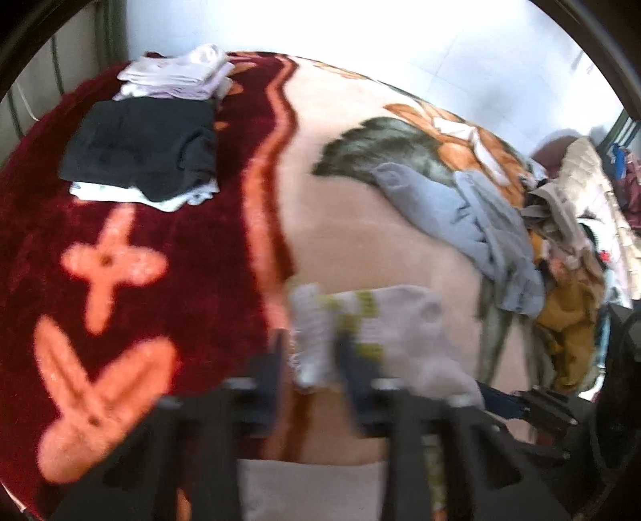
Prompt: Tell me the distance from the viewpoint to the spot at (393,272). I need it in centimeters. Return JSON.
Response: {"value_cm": 18.6}

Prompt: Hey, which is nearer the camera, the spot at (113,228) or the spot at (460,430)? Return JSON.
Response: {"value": "spot at (460,430)"}

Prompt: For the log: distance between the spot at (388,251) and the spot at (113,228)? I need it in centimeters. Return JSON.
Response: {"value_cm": 22.6}

